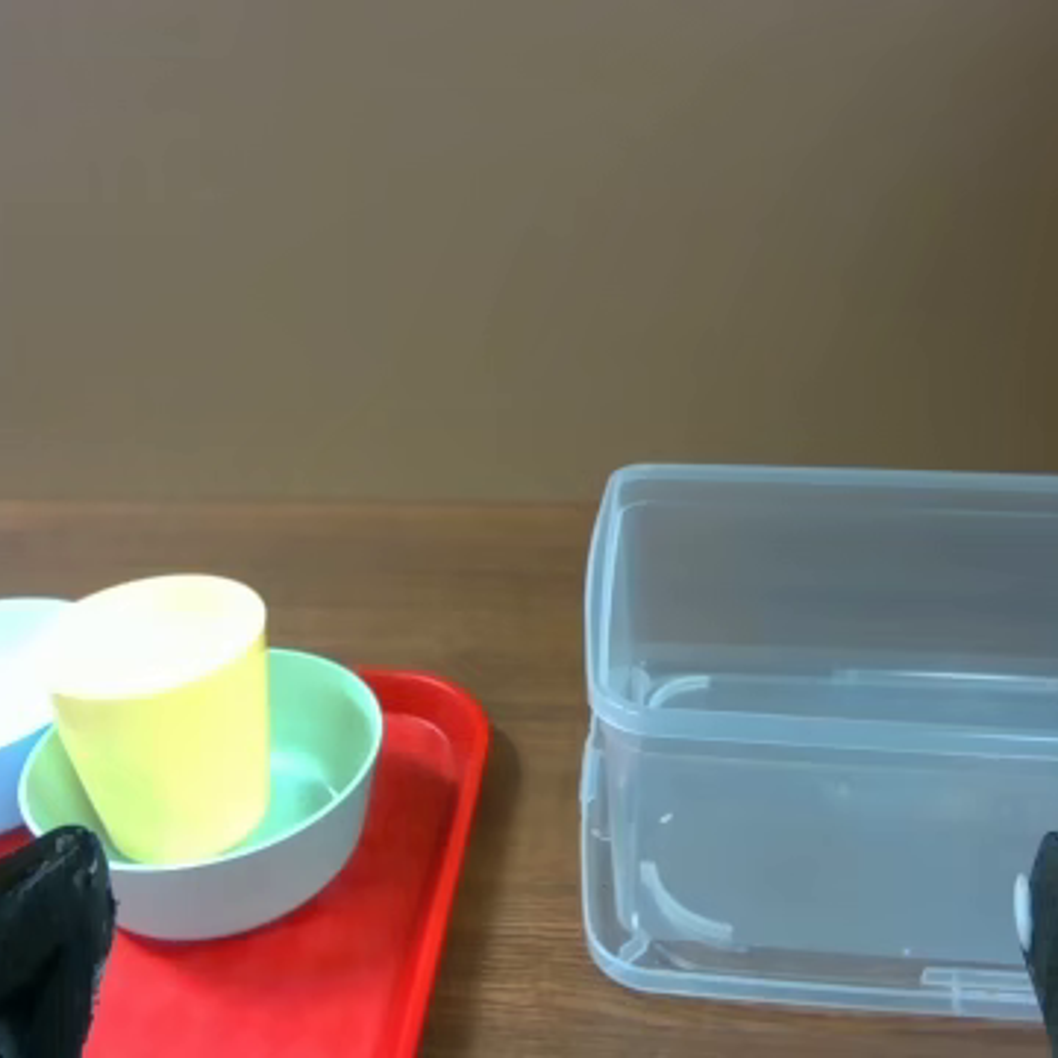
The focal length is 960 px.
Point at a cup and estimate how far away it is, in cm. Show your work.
Position in the image: (154, 662)
Edges: (56, 722), (267, 716)
Span in pixels = sqrt((267 - 56)^2 + (722 - 716)^2) = 211 px
Actual span ≈ 6.4 cm
Distance from the camera = focal length * actual span / span in pixels = 960 * 6.4 / 211 = 29.1 cm
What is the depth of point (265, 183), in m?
0.55
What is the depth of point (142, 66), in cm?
52.3
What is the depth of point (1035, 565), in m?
0.42
